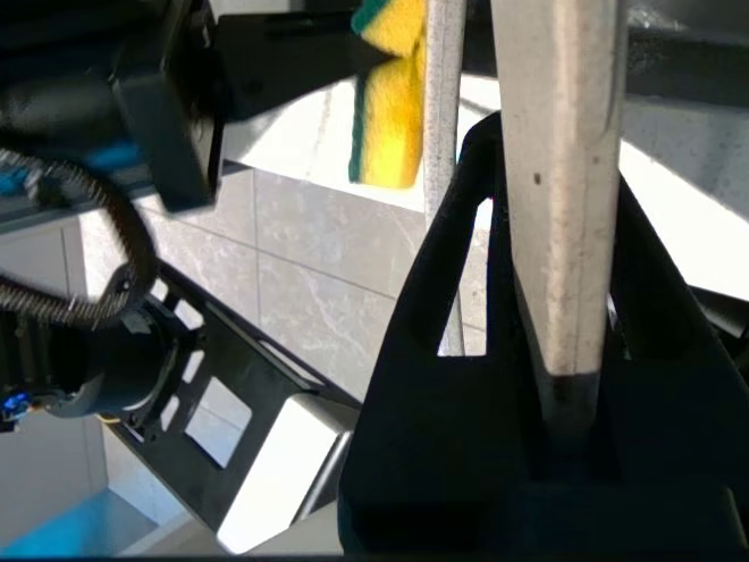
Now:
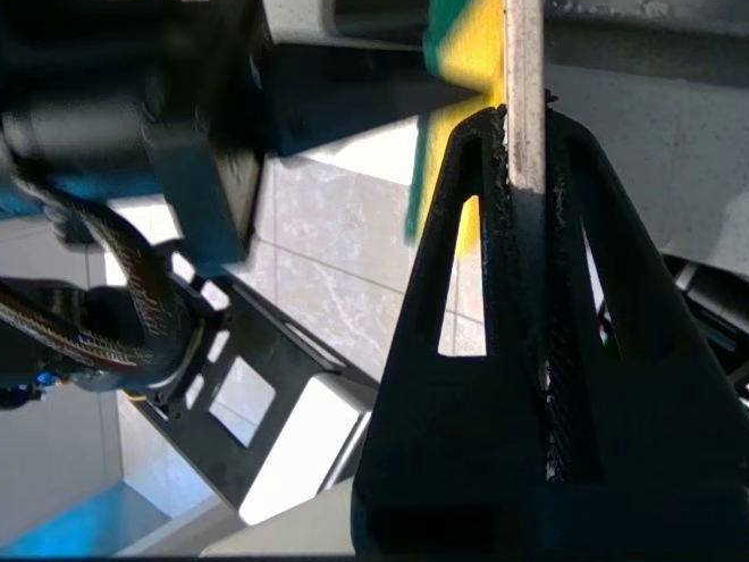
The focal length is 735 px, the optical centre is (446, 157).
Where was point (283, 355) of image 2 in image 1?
[258, 375]
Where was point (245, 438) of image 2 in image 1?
[223, 460]
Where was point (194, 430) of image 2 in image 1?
[170, 453]
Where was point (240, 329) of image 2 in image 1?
[214, 349]
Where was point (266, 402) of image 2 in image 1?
[242, 423]
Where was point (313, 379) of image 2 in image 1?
[290, 400]
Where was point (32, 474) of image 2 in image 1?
[15, 482]
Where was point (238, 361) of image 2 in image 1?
[214, 381]
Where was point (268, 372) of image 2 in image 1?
[244, 393]
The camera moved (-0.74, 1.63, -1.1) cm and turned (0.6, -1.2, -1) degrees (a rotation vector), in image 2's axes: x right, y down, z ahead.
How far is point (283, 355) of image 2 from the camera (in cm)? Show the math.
In image 1: (258, 375)
Lens distortion: small
With the camera's turn undone = (258, 375) rotated by (-0.6, 1.2, 1) degrees = (270, 379)
Parallax in y = 379 - 355 = 24 px
Pixels from centre = 379 - 157 = 222 px
Depth = (focal length * move down - pixels from centre * move ahead) / parallax = (735 * 1.63 - 222 * (-1.1)) / 24 = (1198.05 - (-244.2)) / 24 = 1442.25 / 24 = 60.1 cm
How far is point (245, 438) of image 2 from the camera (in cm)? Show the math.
In image 1: (223, 460)
Lens distortion: small
With the camera's turn undone = (223, 460) rotated by (-0.6, 1.2, 1) degrees = (233, 463)
Parallax in y = 463 - 438 = 25 px
Pixels from centre = 463 - 157 = 306 px
Depth = (focal length * move down - pixels from centre * move ahead) / parallax = (735 * 1.63 - 306 * (-1.1)) / 25 = (1198.05 - (-336.6)) / 25 = 1534.65 / 25 = 61.4 cm
